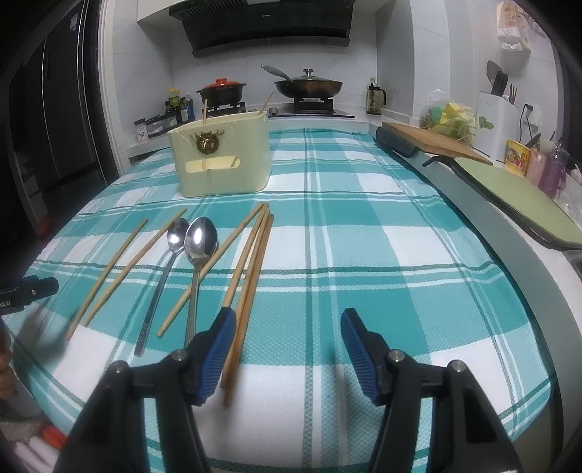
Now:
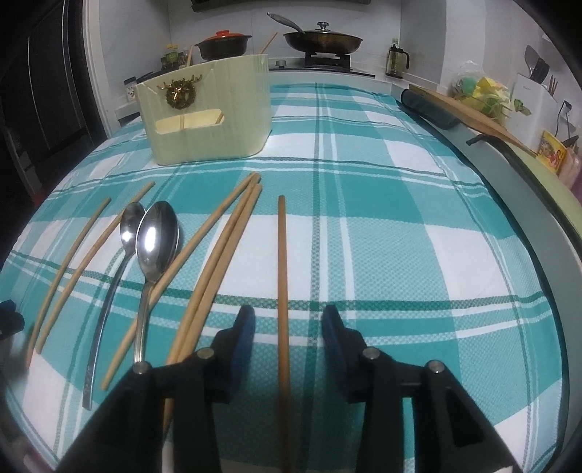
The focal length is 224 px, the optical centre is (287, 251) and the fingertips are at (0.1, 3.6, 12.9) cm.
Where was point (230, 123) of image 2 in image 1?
[244, 166]
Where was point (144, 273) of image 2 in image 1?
[194, 261]
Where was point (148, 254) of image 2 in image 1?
[198, 247]
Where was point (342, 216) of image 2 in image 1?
[323, 225]
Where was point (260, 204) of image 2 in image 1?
[270, 220]
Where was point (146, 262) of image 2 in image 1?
[197, 252]
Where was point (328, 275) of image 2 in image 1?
[316, 256]
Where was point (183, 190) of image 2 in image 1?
[211, 214]
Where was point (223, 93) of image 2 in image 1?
[239, 144]
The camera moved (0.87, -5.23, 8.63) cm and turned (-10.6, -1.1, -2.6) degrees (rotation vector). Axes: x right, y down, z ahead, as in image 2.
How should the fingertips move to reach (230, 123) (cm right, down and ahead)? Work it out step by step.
Match in image 1: (244, 166)
Lens distortion: too large to triangulate
Depth ≈ 21.1 cm
Right of the camera ≈ -6.3 cm
Down from the camera ≈ -14.0 cm
From the fingertips = (right, down, depth) - fingertips = (-6.3, -14.0, 21.1) - (0.1, 3.6, 12.9) = (-6.4, -17.6, 8.2) cm
Would closing now pinch that exact spot? no
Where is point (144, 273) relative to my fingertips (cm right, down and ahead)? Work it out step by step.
Match in image 1: (194, 261)
Lens distortion: large, but it has little effect on this depth
With the camera's turn undone = (194, 261) rotated by (10.6, 1.1, 2.6) degrees = (199, 215)
Parallax in y = 215 - 273 = -58 px
Pixels from centre = 215 - 251 = -36 px
Depth = (focal length × move down - pixels from centre × move ahead) / parallax = (224 × (-5.23) - (-36) × 8.63) / (-58) = (-1171.52 - (-310.68)) / (-58) = -860.84 / (-58) = 14.8 cm
Right of the camera ≈ -11.1 cm
Down from the camera ≈ 1.7 cm
From the fingertips = (right, down, depth) - fingertips = (-11.1, 1.7, 14.8) - (0.1, 3.6, 12.9) = (-11.2, -1.9, 1.9) cm
Would closing now pinch that exact spot? no
